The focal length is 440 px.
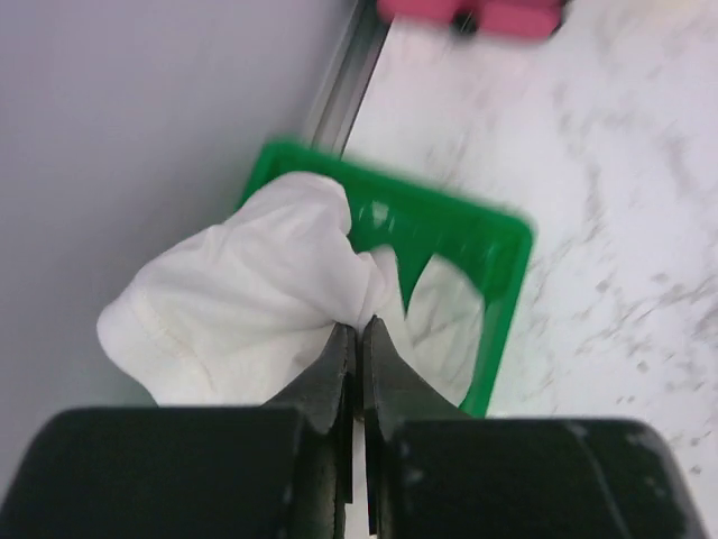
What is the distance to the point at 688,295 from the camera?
0.438 metres

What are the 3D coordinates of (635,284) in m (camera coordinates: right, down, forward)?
(0.272, 0.014, 0.438)

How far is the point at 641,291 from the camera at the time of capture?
1.434ft

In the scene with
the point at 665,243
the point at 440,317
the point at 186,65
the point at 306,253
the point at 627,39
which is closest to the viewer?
the point at 306,253

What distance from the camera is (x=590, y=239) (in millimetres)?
444

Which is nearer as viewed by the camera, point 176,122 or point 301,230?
point 301,230

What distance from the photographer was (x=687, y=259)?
1.457ft

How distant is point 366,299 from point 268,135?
0.931 ft

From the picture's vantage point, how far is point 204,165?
29.2cm

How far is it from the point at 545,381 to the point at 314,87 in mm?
372

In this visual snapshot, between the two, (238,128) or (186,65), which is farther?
(238,128)

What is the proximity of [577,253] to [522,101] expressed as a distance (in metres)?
0.171

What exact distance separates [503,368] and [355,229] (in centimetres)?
19.6

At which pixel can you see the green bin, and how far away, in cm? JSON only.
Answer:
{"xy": [507, 281], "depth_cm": 37.3}

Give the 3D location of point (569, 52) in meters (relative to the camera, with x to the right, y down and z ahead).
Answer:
(0.224, -0.240, 0.478)

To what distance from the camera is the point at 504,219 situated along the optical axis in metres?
0.378

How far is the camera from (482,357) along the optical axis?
1.215 ft

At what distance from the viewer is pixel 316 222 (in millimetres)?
145
